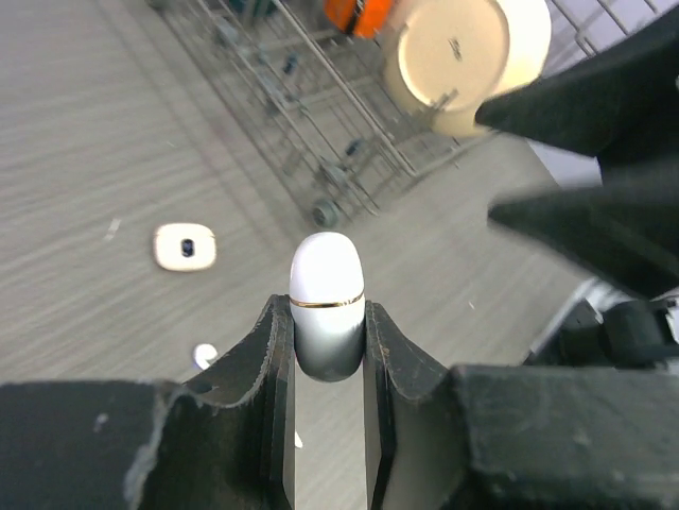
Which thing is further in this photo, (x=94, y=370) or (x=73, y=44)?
(x=73, y=44)

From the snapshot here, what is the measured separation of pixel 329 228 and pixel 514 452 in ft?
1.486

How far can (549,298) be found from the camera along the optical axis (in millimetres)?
612

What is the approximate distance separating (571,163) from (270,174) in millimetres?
563

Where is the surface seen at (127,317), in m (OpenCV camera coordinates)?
(-0.183, 0.051, 0.356)

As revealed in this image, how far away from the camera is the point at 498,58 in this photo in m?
0.466

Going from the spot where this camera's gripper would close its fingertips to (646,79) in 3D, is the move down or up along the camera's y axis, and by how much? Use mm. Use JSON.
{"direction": "up", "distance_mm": 101}

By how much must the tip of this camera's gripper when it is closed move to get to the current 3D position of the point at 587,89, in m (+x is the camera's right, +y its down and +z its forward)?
(0.121, -0.098, 0.048)

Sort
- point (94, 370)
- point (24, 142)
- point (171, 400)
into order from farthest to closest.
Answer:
1. point (24, 142)
2. point (94, 370)
3. point (171, 400)

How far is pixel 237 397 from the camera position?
2.58 inches

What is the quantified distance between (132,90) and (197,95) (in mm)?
69

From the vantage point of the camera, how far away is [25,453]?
0.030 m

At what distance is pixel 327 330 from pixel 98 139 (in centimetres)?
39.2

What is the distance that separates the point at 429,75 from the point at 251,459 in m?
0.534

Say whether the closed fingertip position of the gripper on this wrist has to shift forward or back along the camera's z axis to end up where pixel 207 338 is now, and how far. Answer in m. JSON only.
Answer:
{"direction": "forward", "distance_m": 0.229}

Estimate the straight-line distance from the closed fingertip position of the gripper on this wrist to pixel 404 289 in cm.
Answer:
36.0

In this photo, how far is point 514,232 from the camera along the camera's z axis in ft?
0.574

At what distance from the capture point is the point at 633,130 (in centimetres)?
21.3

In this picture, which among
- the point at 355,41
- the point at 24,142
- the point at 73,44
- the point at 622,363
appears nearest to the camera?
the point at 24,142

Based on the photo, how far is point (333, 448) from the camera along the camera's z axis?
392 mm

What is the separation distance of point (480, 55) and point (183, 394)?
530 mm

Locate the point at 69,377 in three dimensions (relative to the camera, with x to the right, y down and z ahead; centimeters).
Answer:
(-21.2, 9.4, 32.2)

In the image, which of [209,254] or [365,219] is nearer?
[209,254]

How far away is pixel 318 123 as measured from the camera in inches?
20.96

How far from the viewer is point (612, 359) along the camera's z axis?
0.499 metres

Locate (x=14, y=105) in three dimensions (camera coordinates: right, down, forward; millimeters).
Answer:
(-301, -140, 380)

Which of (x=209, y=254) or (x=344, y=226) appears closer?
(x=209, y=254)
